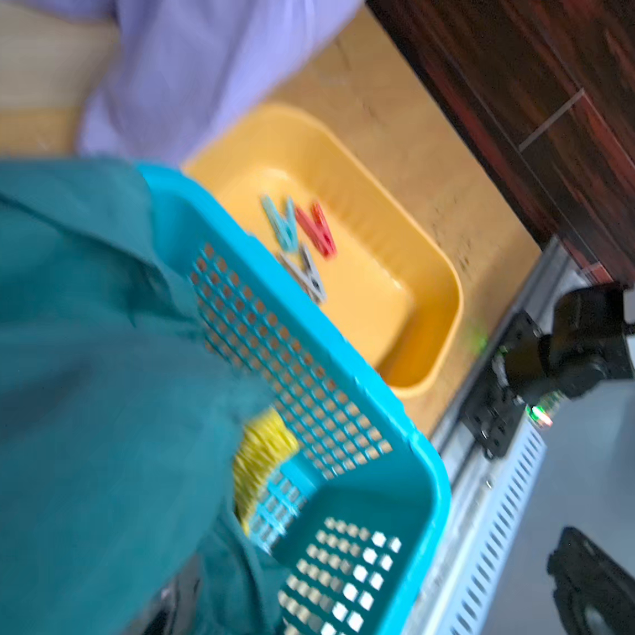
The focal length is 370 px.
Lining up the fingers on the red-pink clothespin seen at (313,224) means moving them 53 millimeters left and 16 millimeters up.
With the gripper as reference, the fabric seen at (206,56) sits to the left.
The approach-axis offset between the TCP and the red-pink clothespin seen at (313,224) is 305 millimeters.
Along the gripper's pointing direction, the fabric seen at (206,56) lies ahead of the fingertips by 197 millimeters.
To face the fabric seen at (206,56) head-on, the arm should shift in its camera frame up.
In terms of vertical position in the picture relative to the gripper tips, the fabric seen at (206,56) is further up.
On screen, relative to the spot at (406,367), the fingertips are lower.
